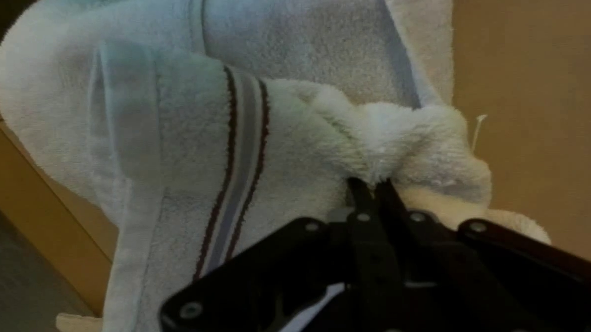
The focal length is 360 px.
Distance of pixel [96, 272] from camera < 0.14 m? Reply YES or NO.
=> NO
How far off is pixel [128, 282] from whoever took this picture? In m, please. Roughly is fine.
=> ~0.17 m
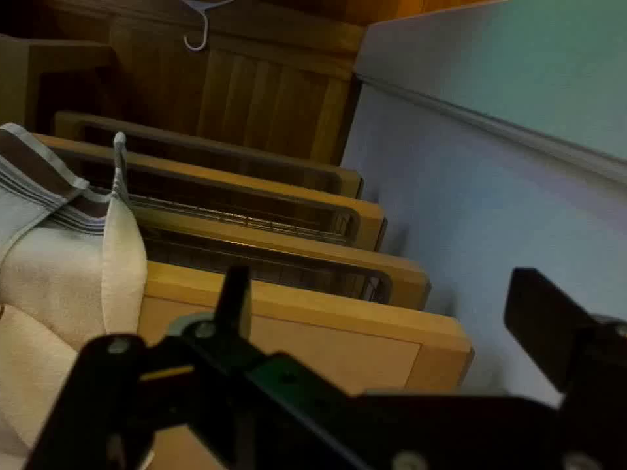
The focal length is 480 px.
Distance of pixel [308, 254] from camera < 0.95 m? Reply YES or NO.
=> YES
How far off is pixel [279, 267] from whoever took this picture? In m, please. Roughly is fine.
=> ~0.51 m
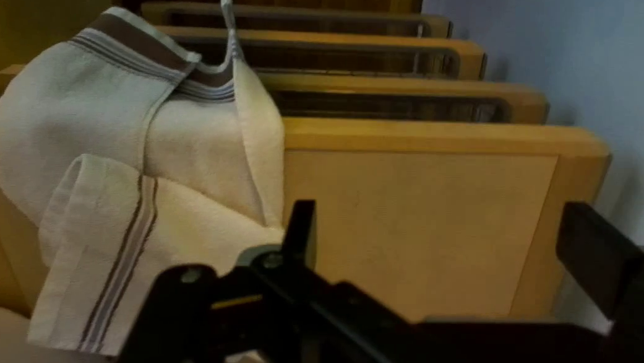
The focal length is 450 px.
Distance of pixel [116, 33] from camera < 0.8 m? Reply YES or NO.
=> YES
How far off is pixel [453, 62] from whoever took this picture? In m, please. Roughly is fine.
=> ~0.71 m
